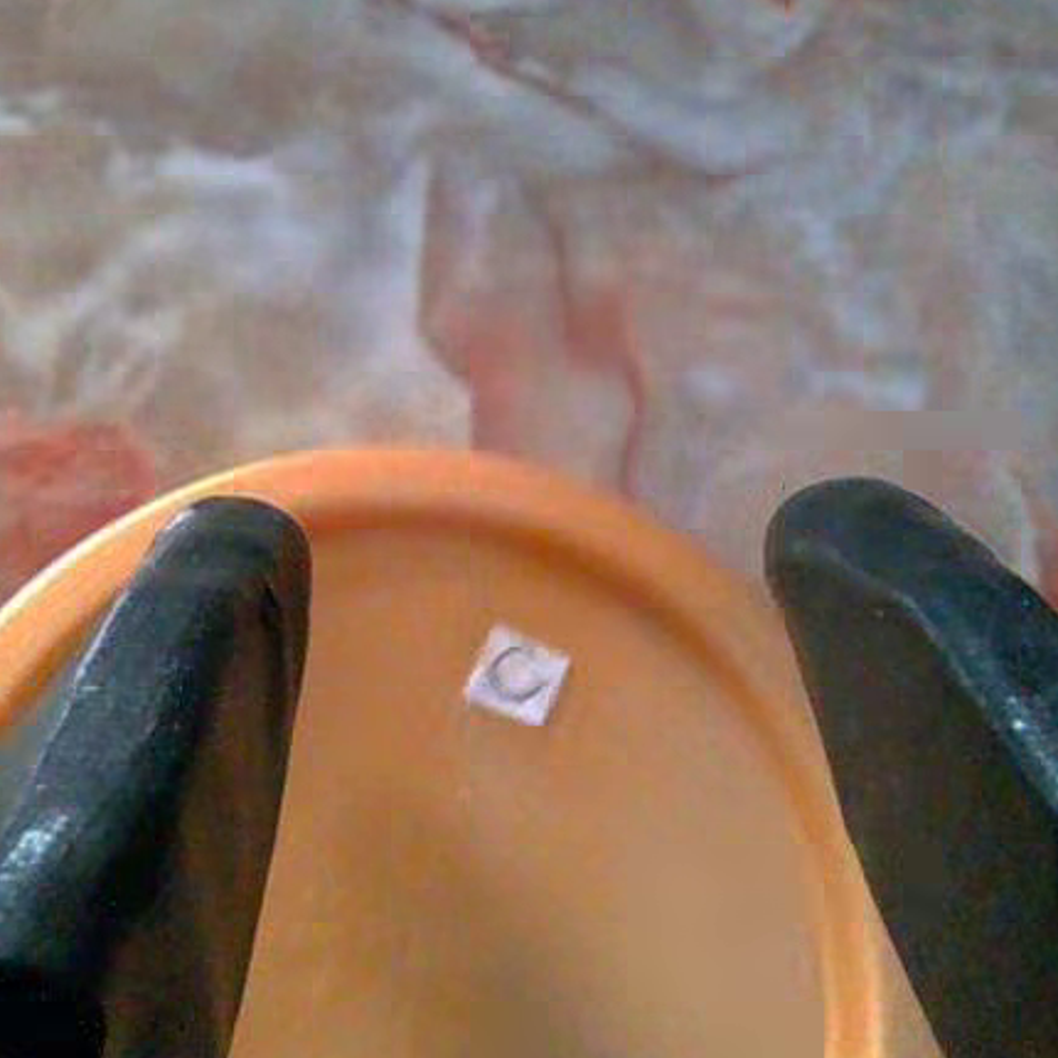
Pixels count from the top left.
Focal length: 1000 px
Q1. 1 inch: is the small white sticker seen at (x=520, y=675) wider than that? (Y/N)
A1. N

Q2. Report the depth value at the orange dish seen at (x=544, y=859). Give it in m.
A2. ~0.131 metres

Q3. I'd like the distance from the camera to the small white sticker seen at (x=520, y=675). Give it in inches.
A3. ~5.5 inches

